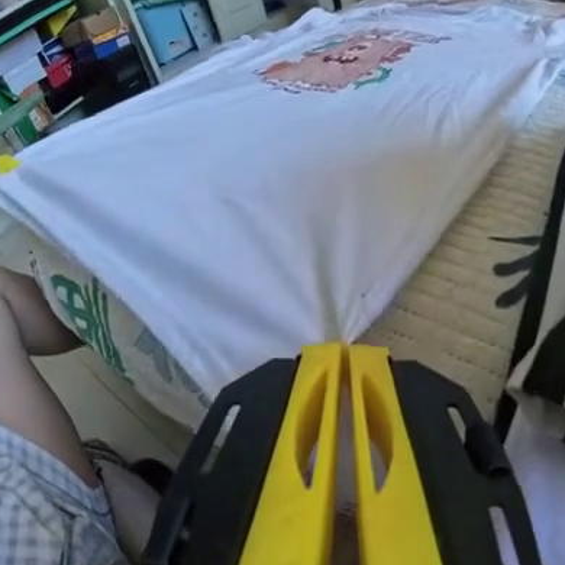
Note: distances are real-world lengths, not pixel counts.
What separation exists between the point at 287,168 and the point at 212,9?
282.2 centimetres

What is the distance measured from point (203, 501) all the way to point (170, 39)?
3.16 metres

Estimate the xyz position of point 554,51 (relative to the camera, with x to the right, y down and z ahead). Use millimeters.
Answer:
(390, -375, 486)

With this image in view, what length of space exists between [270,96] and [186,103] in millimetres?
154

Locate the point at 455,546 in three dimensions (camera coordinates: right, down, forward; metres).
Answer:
(0.028, 0.044, 0.054)

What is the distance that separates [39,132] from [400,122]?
2773 mm

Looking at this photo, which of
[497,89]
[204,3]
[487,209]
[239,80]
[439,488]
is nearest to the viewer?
[439,488]

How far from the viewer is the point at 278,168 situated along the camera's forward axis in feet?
1.34

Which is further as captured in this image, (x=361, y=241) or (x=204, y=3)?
(x=204, y=3)

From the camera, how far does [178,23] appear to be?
2.56 meters

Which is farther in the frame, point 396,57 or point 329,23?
point 329,23

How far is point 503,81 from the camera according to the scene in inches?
17.11

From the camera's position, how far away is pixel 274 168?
0.41 m

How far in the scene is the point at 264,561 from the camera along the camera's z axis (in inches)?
2.25

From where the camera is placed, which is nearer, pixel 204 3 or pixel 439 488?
pixel 439 488

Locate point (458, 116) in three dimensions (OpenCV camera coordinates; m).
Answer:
(0.181, -0.185, 0.398)

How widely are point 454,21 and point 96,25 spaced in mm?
2277

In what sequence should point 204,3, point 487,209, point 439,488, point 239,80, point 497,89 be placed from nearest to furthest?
point 439,488 < point 487,209 < point 497,89 < point 239,80 < point 204,3

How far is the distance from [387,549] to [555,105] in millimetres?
506

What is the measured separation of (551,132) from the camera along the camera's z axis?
350mm

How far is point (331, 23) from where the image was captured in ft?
2.69

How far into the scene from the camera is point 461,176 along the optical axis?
33.1cm

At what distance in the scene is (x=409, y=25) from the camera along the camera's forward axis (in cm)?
68.0
